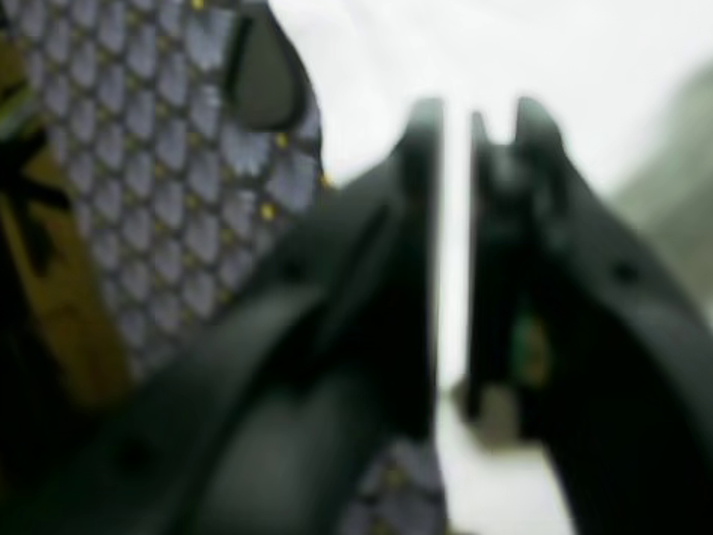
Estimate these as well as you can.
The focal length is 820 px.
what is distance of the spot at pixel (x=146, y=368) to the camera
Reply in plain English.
16.9 inches or so.
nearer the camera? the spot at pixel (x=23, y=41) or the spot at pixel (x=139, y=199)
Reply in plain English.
It's the spot at pixel (x=139, y=199).
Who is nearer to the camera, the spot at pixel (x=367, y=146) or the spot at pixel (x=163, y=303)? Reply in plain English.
The spot at pixel (x=367, y=146), it seems.
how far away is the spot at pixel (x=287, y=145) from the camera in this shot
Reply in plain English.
About 10.9 inches.
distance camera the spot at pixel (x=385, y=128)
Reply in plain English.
9.2 inches from the camera.
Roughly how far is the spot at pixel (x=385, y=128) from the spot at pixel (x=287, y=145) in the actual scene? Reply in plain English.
2.1 inches
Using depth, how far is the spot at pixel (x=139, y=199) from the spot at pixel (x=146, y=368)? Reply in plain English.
It's about 3.6 inches.
